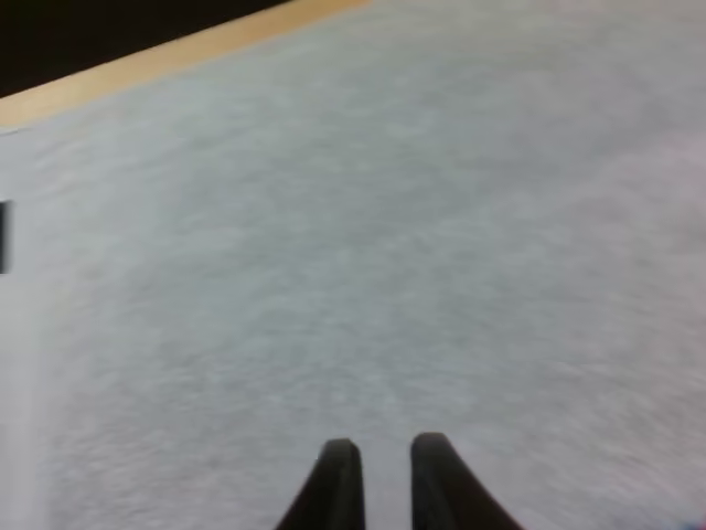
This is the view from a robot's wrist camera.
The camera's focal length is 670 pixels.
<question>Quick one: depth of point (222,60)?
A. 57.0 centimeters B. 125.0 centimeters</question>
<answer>A. 57.0 centimeters</answer>
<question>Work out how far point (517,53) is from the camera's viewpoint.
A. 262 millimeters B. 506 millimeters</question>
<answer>B. 506 millimeters</answer>
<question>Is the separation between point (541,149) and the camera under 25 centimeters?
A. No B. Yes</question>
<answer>A. No</answer>
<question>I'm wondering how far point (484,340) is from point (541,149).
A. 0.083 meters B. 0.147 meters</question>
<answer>B. 0.147 meters</answer>
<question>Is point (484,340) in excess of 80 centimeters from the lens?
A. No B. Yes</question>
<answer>A. No</answer>
